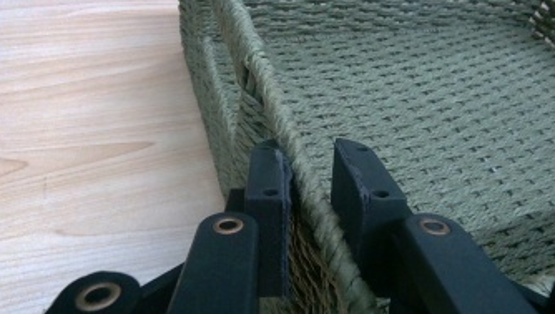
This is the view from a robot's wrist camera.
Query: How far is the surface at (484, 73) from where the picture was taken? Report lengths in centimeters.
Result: 32
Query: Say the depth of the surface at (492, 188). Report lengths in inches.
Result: 9
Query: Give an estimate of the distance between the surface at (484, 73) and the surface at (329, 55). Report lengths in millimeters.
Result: 141
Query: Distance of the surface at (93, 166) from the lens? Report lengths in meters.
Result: 0.21
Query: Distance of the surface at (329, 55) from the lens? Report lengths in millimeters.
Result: 304
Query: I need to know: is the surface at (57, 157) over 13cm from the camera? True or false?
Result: True.
